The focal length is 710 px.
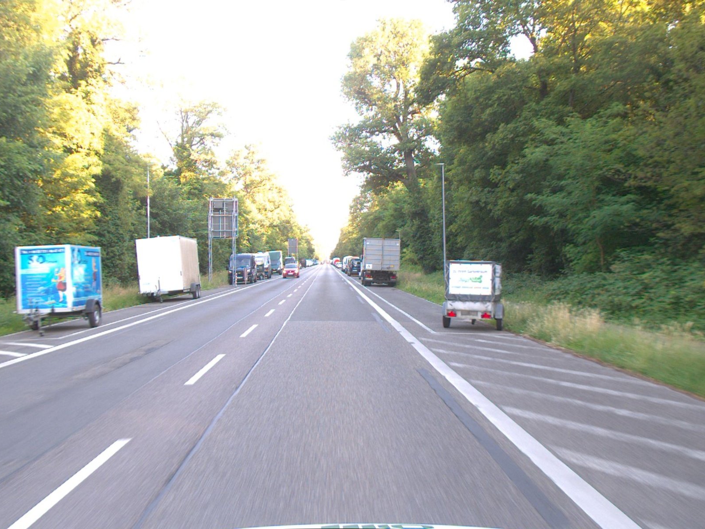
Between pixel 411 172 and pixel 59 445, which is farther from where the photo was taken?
pixel 411 172

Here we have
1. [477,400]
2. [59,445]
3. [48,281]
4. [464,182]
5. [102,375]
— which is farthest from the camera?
[464,182]

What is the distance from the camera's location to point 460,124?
3552 cm

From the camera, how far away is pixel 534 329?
1624cm

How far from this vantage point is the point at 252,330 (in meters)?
16.7

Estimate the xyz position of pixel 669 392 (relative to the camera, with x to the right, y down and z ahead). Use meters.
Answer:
(4.03, 1.55, 9.12)

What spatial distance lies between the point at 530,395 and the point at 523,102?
28.8 metres

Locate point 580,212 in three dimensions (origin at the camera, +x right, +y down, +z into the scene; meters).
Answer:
(8.38, -1.82, 26.28)

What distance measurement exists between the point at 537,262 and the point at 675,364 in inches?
1061

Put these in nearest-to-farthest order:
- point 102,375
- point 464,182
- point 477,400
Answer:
point 477,400, point 102,375, point 464,182

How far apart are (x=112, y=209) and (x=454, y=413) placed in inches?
1557

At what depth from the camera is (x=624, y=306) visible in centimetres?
2160

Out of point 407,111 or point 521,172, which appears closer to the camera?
point 521,172

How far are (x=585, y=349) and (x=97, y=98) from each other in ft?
121

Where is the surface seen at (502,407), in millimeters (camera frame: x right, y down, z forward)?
(1686, 1522, 8009)

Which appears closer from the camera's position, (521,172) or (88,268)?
(88,268)

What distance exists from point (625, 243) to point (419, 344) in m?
15.3

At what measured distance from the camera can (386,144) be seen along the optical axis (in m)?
69.7

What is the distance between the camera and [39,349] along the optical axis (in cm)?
1409

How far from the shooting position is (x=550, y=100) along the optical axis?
103ft

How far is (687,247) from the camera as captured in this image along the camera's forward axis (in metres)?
24.9

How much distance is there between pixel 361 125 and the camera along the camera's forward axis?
7222cm

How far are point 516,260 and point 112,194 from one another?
24870mm
